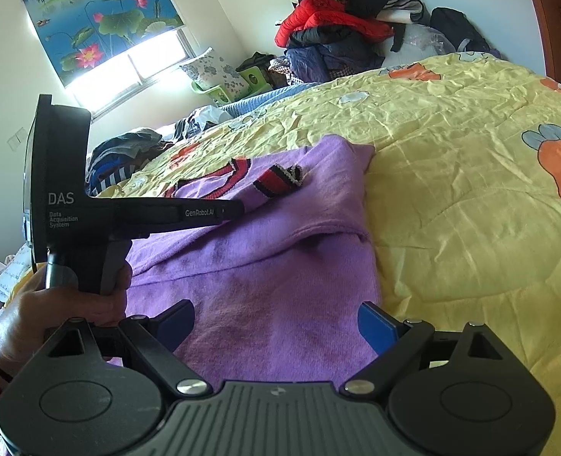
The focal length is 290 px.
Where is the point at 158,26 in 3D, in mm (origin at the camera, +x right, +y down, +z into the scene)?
(-1079, -1824, 1922)

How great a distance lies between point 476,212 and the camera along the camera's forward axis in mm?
182

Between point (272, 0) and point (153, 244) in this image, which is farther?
point (272, 0)

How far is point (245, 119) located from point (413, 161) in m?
0.53

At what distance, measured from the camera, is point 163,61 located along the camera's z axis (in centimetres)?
209.5

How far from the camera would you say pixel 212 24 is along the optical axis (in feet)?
7.41

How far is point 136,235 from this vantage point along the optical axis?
0.16 metres

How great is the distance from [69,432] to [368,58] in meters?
1.65

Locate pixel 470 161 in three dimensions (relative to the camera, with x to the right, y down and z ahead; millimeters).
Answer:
(183, -66, 227)

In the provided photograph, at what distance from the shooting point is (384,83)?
1.652ft

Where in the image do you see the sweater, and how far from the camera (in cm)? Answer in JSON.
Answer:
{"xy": [280, 256], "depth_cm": 23.1}

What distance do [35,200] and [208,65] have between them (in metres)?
2.35

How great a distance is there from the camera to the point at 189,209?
0.16m

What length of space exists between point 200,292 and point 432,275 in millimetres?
187

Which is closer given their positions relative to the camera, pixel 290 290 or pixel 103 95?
pixel 290 290

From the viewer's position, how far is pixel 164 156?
0.82m

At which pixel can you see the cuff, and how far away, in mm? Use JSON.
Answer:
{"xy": [278, 181], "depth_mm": 272}

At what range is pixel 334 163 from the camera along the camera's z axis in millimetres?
271

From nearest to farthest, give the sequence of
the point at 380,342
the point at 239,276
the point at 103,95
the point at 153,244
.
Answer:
the point at 380,342 < the point at 239,276 < the point at 153,244 < the point at 103,95
